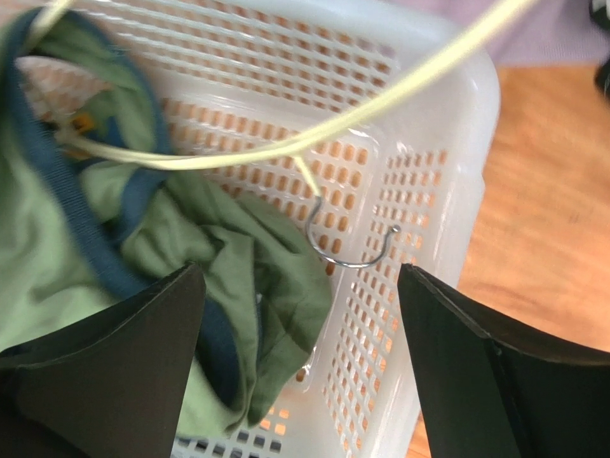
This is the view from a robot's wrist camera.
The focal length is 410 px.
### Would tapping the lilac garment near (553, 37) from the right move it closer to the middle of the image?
yes

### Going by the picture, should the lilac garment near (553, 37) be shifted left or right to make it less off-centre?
left

